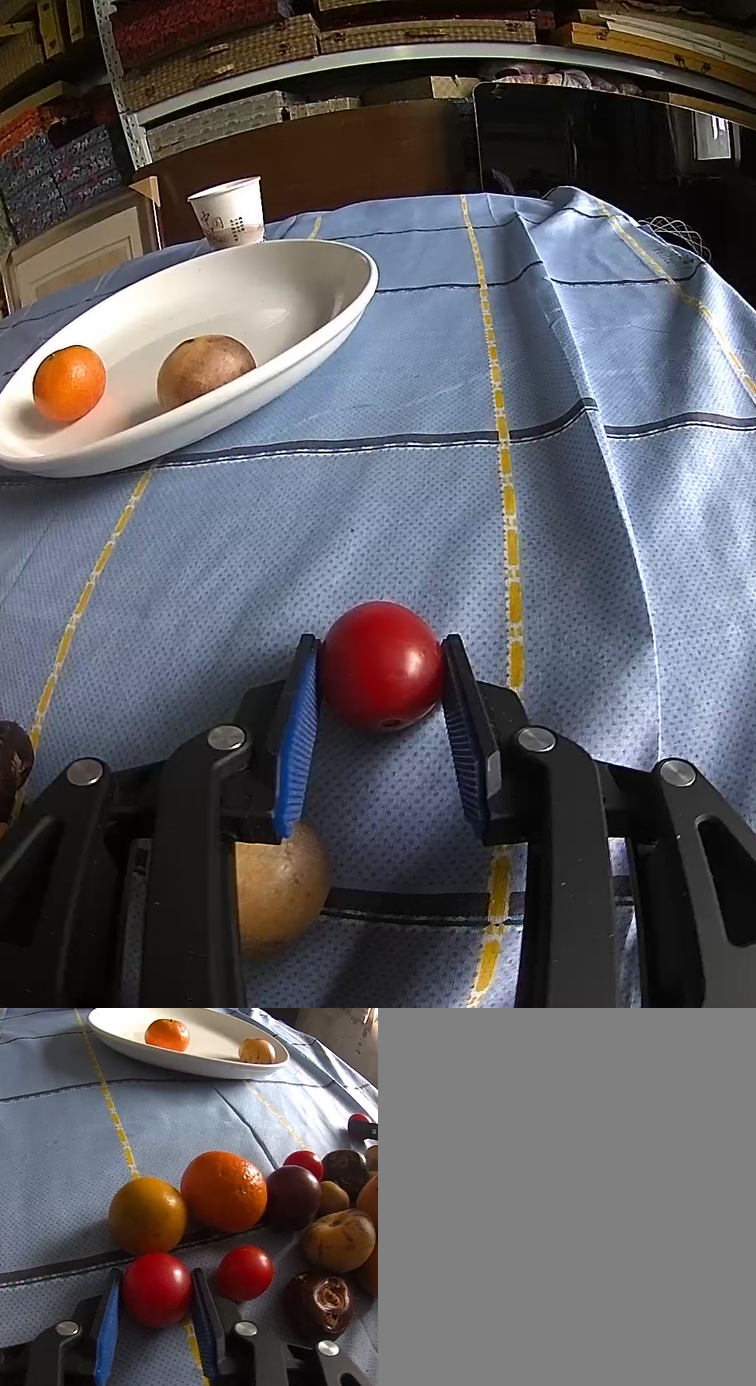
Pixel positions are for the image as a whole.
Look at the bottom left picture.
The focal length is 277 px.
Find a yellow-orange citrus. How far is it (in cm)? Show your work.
Position in the image: (147, 1216)
Endpoints: (108, 1216), (187, 1216)
Span in the image = 187 - 108 = 79 px
True span: about 3.6 cm
Depth = focal length * true span / span in the image = 277 * 3.6 / 79 = 12.6 cm
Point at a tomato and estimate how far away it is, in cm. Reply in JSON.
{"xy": [156, 1288], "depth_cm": 10.3}
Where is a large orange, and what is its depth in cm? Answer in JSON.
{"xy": [223, 1191], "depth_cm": 12.6}
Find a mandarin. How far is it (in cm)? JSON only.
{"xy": [167, 1034], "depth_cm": 23.8}
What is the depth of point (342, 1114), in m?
0.287
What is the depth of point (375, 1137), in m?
0.223
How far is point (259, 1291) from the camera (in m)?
0.118
